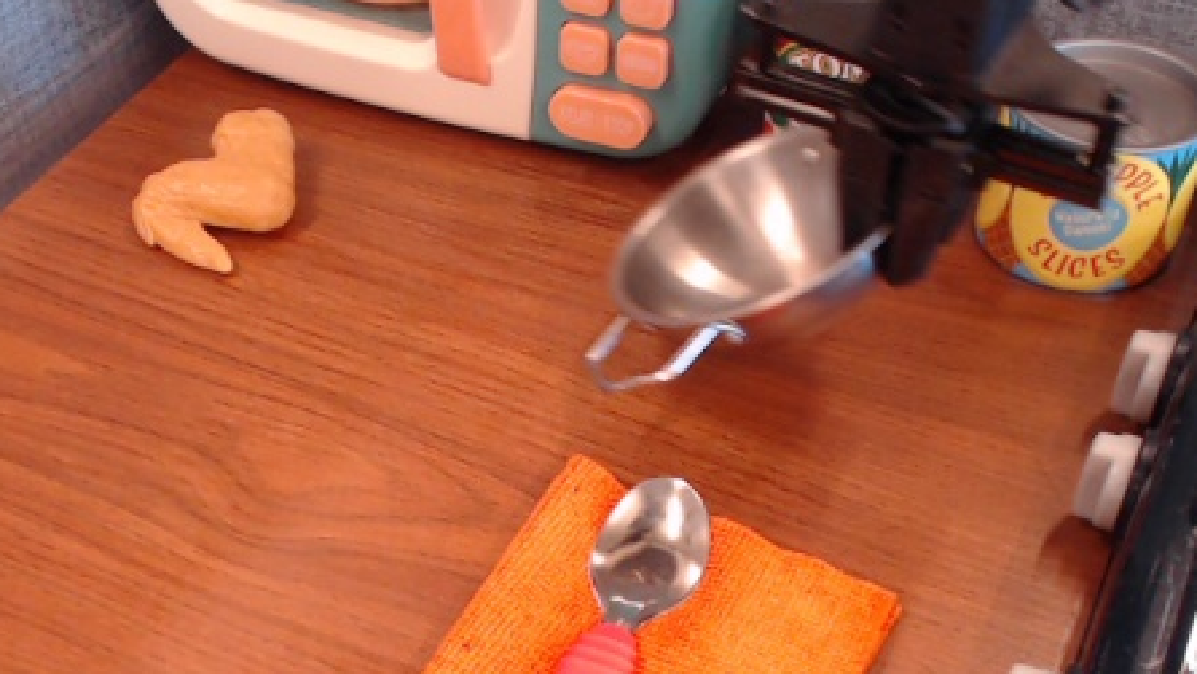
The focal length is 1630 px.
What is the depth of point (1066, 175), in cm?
41.8
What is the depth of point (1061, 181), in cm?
42.0
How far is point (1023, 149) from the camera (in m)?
0.422
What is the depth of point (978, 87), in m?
0.410
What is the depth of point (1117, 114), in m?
0.401
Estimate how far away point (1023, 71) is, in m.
0.415
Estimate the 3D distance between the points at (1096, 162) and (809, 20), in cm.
8.3
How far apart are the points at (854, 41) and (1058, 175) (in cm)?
6.3
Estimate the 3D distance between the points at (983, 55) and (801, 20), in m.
0.051
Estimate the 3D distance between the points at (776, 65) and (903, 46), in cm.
4.5
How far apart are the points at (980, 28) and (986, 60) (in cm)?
1.4
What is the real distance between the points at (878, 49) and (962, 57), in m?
0.022
